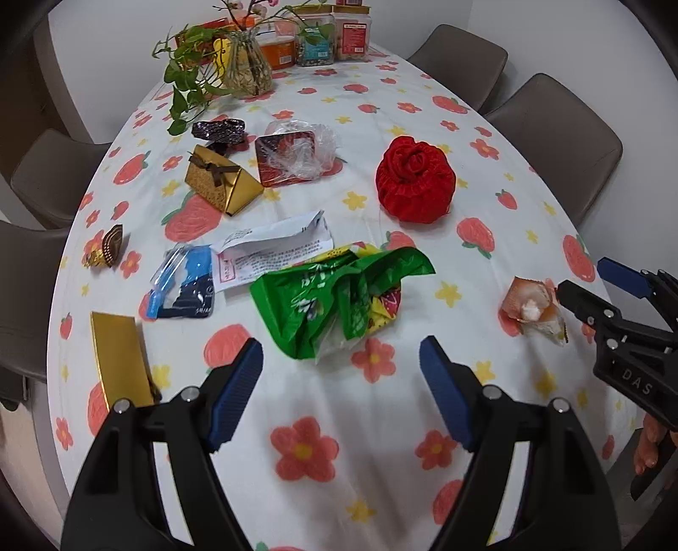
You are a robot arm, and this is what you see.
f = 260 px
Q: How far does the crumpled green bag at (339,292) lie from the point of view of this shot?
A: 13.4 cm.
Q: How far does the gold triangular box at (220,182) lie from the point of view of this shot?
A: 22.5 cm.
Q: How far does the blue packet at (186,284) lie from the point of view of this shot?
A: 21.4 cm.
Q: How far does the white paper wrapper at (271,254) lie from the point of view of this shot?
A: 21.7 cm.
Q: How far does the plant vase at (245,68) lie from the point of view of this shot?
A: 34.2 cm.
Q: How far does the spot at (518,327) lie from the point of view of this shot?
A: 20.6 cm.
